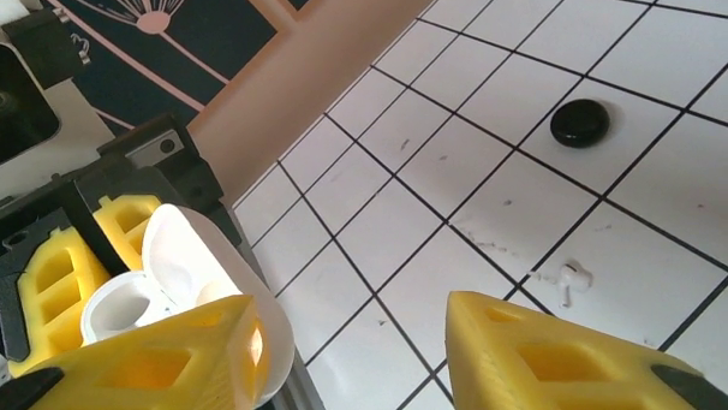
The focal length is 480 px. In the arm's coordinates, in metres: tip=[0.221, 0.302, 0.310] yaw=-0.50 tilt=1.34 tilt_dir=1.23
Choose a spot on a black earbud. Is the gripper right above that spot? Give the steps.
Black earbud: at (580, 124)
Going straight down, the gripper lands: below the image
Offset right in the image ≈ 0.067 m
Offset up in the image ≈ 0.277 m
Image right, in the arm's axes = (cos(yaw), sin(yaw)) = (cos(-0.50), sin(-0.50)) = (0.878, -0.479)
Image up, in the arm's axes = (-sin(yaw), cos(yaw)) = (0.479, 0.878)
Move = offset right × image right + offset up × image up = 0.067 × (0.878, -0.479) + 0.277 × (0.479, 0.878) = (0.192, 0.211) m
Target = tip + move = (0.221, 0.302) + (0.192, 0.211) = (0.413, 0.513) m
Distance to move = √(0.192² + 0.211²) = 0.285 m
Lined up (within 0.02 m)? 0.285 ≥ 0.02, so no
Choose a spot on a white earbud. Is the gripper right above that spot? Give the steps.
White earbud: at (566, 273)
Going straight down, the gripper lands: below the image
Offset right in the image ≈ 0.007 m
Offset up in the image ≈ 0.159 m
Image right, in the arm's axes = (cos(yaw), sin(yaw)) = (cos(-0.50), sin(-0.50)) = (0.878, -0.479)
Image up, in the arm's axes = (-sin(yaw), cos(yaw)) = (0.479, 0.878)
Move = offset right × image right + offset up × image up = 0.007 × (0.878, -0.479) + 0.159 × (0.479, 0.878) = (0.082, 0.136) m
Target = tip + move = (0.221, 0.302) + (0.082, 0.136) = (0.303, 0.438) m
Distance to move = √(0.082² + 0.136²) = 0.159 m
Lined up (within 0.02 m)? 0.159 ≥ 0.02, so no
